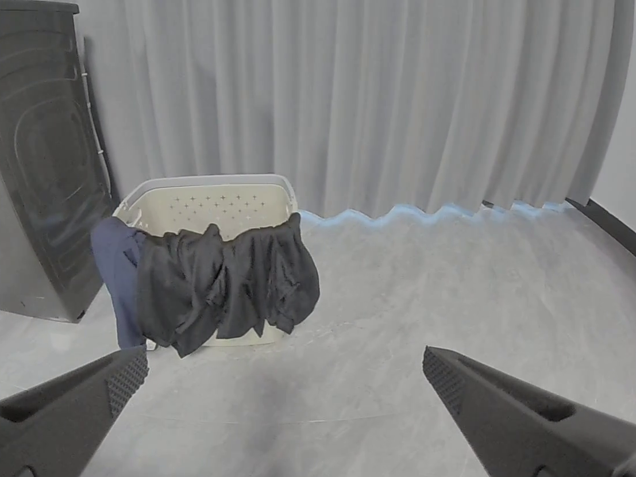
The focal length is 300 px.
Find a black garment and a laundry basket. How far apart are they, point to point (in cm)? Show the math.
Black garment: pixel (205, 284), depth ≈ 51.7 cm
Laundry basket: pixel (240, 205), depth ≈ 77.1 cm
Difference in the image plane ≈ 14.1 cm
Depth difference = 77.1 - 51.7 = 25.4 cm
Straight-line distance = √(difference in the image plane² + depth difference²) = √(14.1² + 25.4²) = 29.1 cm
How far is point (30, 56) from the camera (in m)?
0.536
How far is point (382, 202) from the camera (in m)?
1.135
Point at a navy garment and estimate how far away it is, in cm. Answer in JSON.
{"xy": [118, 245], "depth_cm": 49.4}
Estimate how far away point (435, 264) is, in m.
0.941
